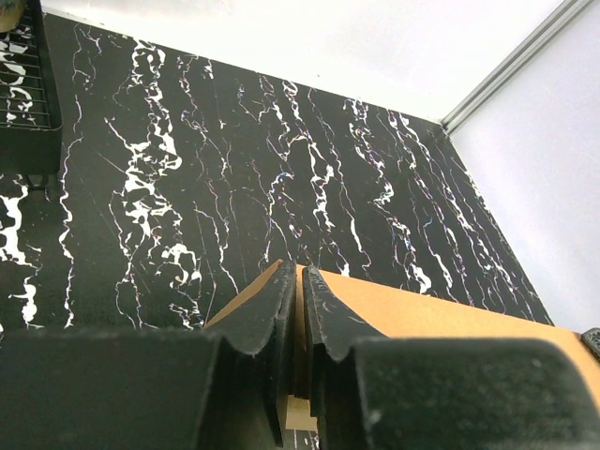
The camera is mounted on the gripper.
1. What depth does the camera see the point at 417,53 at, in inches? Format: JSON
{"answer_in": 25.7}
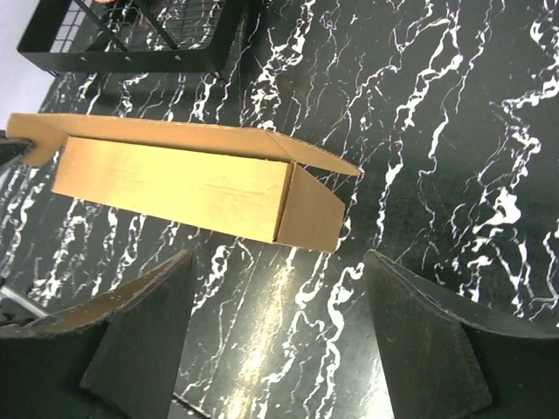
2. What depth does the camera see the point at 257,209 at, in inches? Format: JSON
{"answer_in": 9.7}
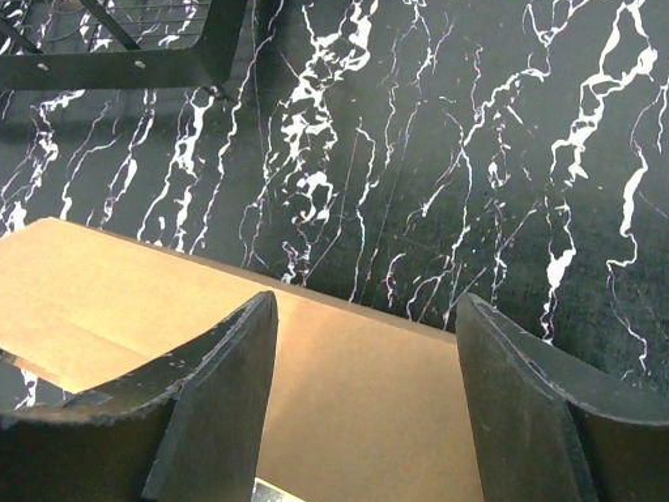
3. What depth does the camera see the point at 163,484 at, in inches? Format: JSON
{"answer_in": 2.8}
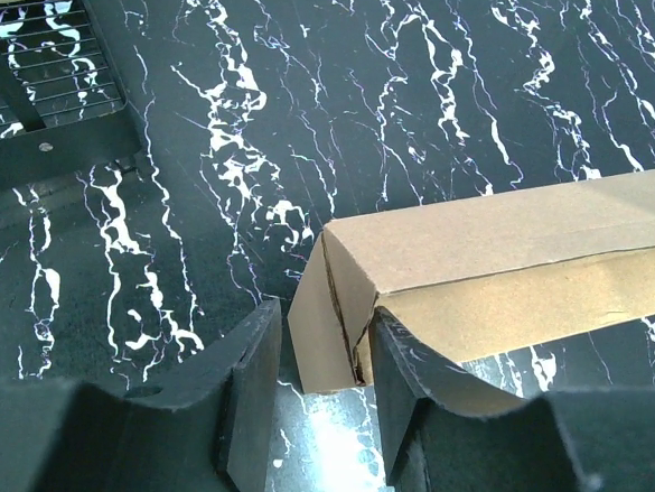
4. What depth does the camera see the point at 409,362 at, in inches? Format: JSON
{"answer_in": 3.6}
